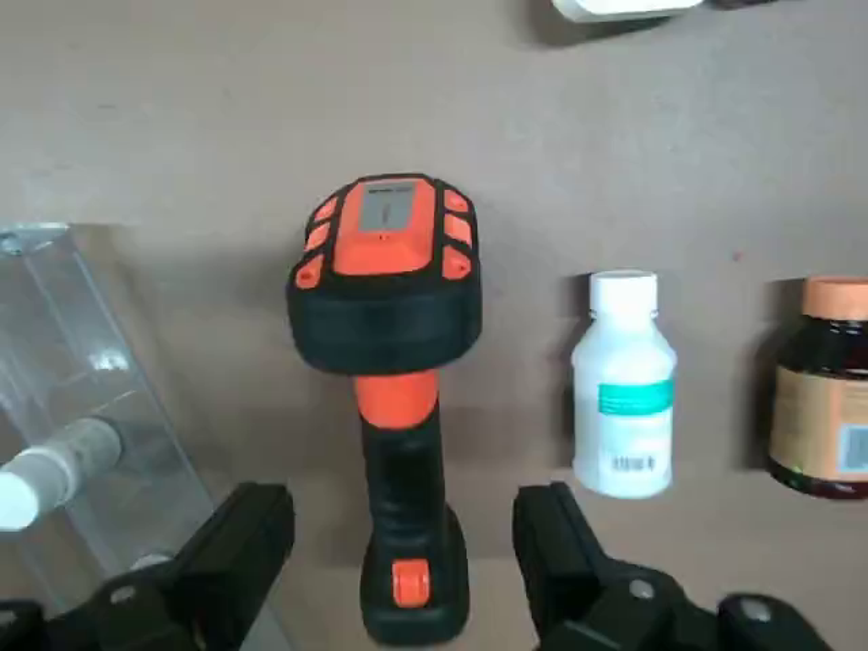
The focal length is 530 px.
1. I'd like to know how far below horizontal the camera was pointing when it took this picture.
77 degrees
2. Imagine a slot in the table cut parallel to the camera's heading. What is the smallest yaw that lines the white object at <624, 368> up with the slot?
4 degrees
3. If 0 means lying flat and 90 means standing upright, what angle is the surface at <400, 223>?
66 degrees
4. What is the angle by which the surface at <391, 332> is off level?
1 degree
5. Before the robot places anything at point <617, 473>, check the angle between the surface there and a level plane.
23 degrees
